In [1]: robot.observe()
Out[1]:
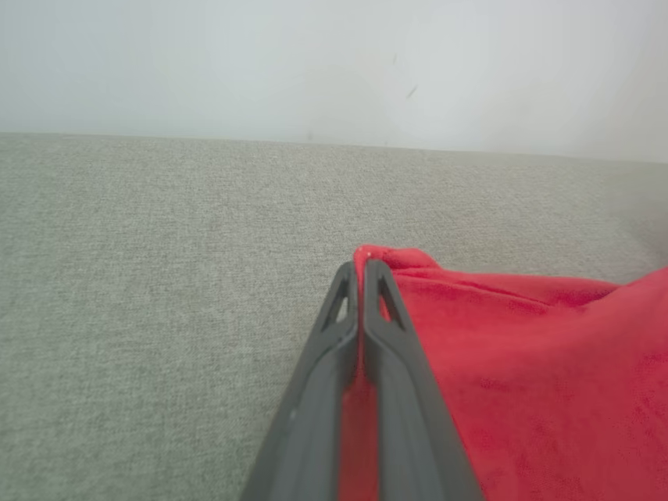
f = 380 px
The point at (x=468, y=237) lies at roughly 23.9 cm from the camera.
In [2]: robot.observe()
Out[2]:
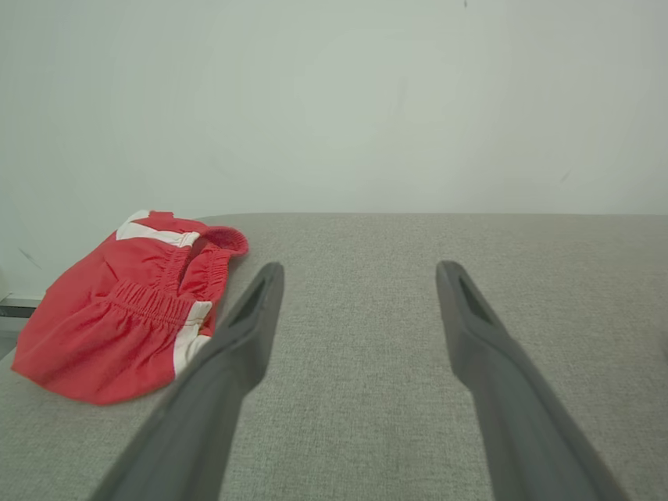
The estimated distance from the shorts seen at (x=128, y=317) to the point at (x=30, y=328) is 13.7 cm.
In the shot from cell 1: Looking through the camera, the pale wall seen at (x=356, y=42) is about 42.4 cm away.
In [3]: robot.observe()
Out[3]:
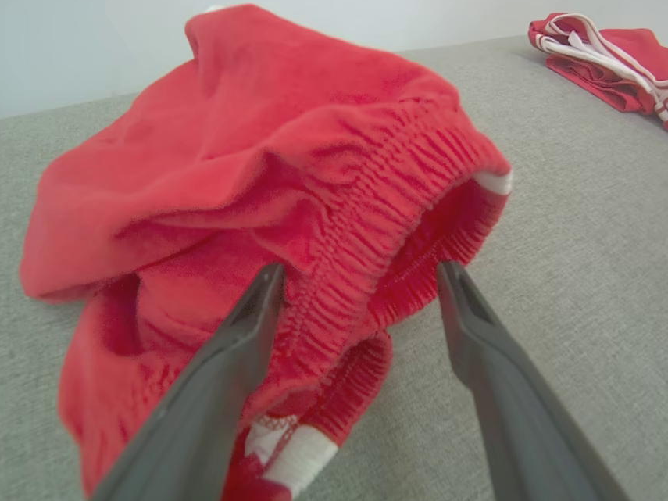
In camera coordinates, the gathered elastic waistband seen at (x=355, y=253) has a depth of 9.5 cm.
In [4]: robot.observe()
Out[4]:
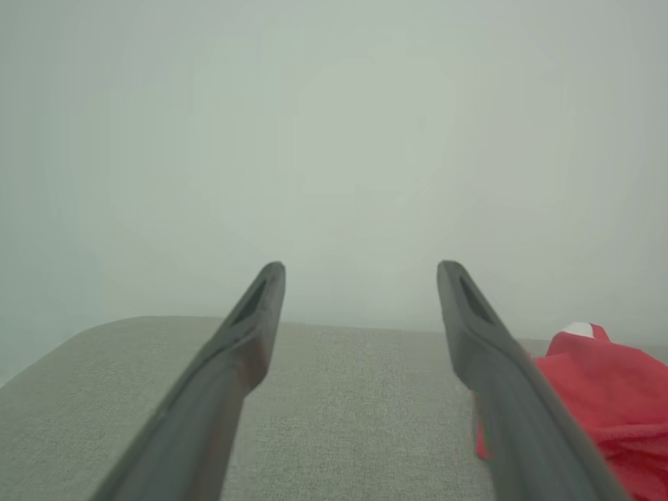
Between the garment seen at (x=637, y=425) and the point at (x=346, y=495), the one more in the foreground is the garment seen at (x=637, y=425).
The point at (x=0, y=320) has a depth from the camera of 70.4 cm.
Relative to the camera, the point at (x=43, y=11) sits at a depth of 55.9 cm.
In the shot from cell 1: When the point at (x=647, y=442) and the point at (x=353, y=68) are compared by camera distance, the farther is the point at (x=353, y=68).
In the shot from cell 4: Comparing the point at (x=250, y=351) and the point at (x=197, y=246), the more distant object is the point at (x=197, y=246).
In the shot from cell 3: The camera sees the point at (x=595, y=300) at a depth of 17.7 cm.
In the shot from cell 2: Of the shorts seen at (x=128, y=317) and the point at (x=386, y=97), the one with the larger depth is the point at (x=386, y=97).
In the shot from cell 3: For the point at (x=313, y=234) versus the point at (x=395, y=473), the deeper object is the point at (x=395, y=473).
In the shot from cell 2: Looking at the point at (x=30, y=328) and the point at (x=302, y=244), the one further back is the point at (x=302, y=244).
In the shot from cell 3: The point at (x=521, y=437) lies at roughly 6.1 cm from the camera.
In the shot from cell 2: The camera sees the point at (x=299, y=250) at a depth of 40.6 cm.
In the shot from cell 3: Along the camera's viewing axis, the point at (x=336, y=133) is 9.3 cm out.
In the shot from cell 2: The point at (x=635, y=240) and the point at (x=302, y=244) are 35.3 cm apart.
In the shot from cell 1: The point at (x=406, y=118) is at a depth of 49.6 cm.
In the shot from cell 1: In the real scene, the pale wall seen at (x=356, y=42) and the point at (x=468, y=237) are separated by 29.6 cm, point to point.
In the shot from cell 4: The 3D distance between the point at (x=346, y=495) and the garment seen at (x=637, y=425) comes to 18.7 cm.
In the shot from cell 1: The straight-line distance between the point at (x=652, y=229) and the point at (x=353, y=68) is 34.5 cm.
